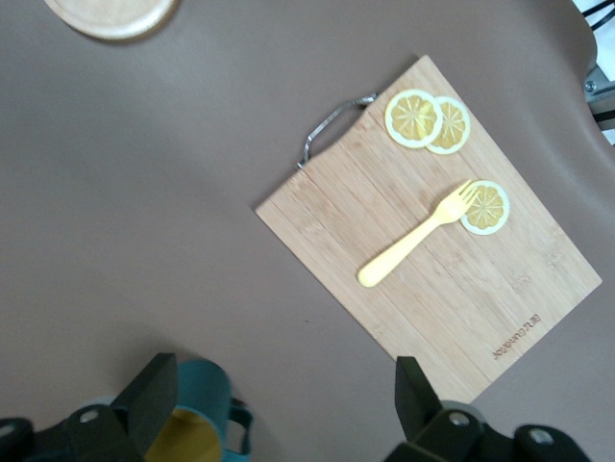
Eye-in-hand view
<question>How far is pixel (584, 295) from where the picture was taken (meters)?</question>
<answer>roughly 0.427 m</answer>
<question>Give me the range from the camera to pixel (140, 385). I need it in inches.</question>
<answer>roughly 4.8 in</answer>
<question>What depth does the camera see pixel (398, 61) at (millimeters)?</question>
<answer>roughly 391 mm</answer>
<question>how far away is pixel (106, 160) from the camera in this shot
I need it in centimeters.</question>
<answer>roughly 37.5 cm</answer>
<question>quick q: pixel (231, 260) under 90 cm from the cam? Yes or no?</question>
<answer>yes</answer>
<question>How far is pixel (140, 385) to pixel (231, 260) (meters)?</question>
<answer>roughly 0.279 m</answer>
